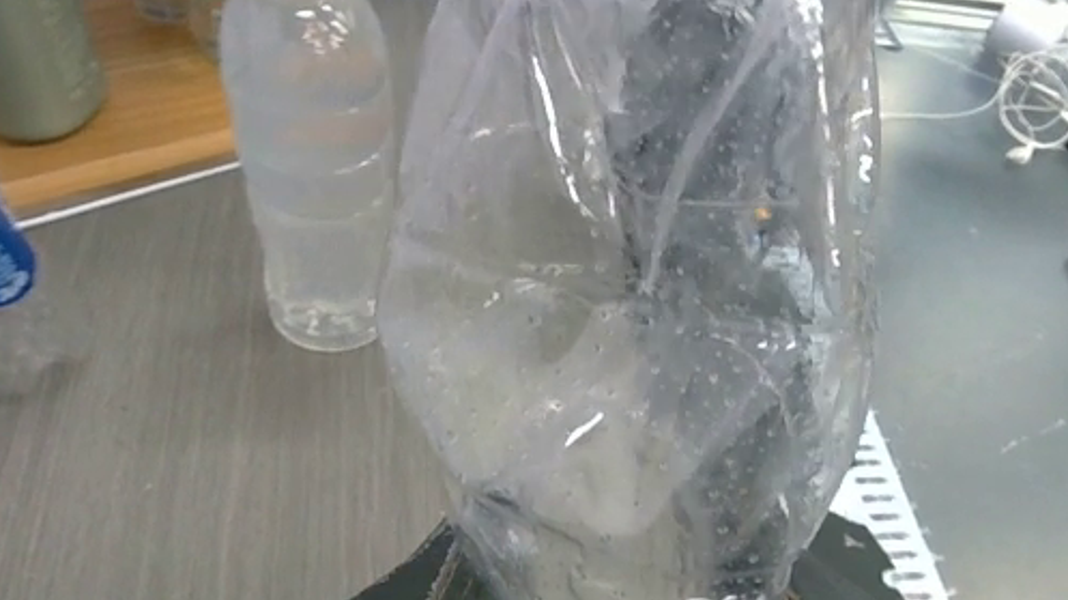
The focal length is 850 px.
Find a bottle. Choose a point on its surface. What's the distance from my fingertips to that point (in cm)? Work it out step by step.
Where the fingertips would meet: at (616, 510), depth ≈ 14.9 cm
Bottle: at (306, 69), depth ≈ 30.7 cm
Ahead = object depth − fingertip depth = 30.7 − 14.9 = 15.8 cm
Right of the fingertips ≈ -11.7 cm
Down from the fingertips ≈ -14.2 cm
Total distance = √(ahead² + right² + down²) = √(15.8² + (-11.7)² + (-14.2)²) = 24.3 cm
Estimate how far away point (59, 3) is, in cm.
42.4
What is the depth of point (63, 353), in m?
0.39
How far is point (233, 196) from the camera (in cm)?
47.7
